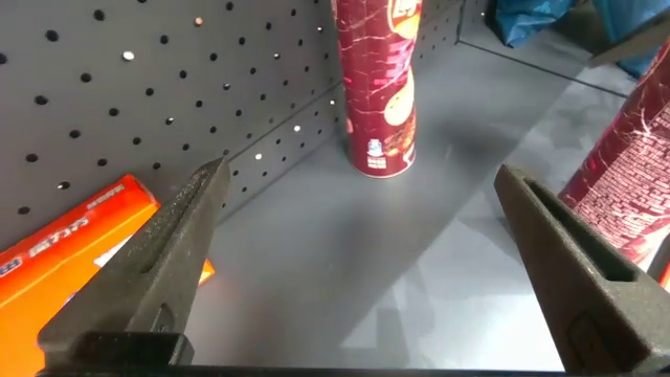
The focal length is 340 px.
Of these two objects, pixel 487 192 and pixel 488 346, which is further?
pixel 487 192

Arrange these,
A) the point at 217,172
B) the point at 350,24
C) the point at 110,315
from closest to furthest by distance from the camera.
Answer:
1. the point at 110,315
2. the point at 217,172
3. the point at 350,24

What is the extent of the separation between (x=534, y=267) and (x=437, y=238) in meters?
0.19

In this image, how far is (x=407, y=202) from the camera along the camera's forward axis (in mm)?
315

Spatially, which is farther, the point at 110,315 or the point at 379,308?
the point at 379,308

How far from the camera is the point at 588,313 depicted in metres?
0.08

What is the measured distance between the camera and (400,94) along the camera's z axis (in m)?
0.26

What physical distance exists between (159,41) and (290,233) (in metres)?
0.17

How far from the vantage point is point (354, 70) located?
0.24 m

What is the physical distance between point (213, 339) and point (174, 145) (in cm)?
14.5

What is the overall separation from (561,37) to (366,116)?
1.237 feet

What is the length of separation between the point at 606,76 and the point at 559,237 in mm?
450

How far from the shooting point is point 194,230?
0.10 meters

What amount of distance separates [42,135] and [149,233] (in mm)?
160

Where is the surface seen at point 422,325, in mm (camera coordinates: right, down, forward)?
(60, 93, 245)

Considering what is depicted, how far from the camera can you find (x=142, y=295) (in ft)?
0.23

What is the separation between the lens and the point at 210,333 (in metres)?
0.26

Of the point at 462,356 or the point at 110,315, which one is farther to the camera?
the point at 462,356

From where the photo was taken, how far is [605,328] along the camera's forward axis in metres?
0.07

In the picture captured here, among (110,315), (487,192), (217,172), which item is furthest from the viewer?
(487,192)

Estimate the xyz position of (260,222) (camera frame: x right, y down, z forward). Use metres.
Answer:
(-0.070, 0.026, 0.316)

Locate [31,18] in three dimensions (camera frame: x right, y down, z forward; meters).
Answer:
(-0.147, -0.084, 0.164)

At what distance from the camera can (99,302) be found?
7.0 centimetres
